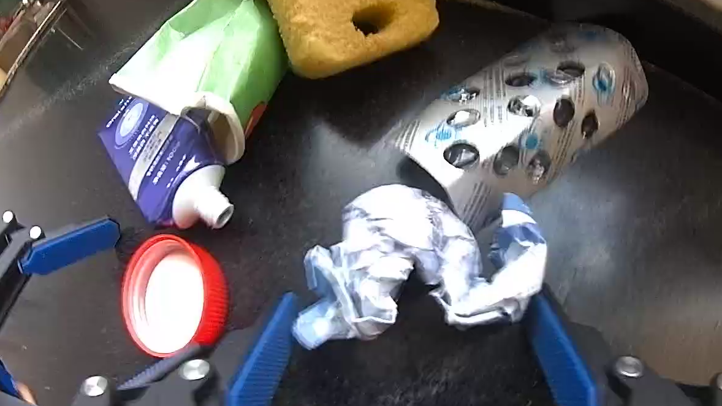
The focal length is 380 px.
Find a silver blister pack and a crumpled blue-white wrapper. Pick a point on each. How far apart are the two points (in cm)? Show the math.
Silver blister pack: pixel (526, 115), depth ≈ 12.0 cm
Crumpled blue-white wrapper: pixel (416, 261), depth ≈ 10.6 cm
Difference in the image plane ≈ 5.9 cm
Depth difference = 12.0 − 10.6 = 1.4 cm
Total distance = √(difference in the image plane² + depth difference²) = √(5.9² + 1.4²) = 6.1 cm
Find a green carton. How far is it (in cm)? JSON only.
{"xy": [214, 59], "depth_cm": 12.5}
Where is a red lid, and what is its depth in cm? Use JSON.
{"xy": [174, 296], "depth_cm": 13.1}
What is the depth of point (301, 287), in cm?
13.4
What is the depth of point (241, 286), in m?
0.137
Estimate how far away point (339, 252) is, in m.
0.108
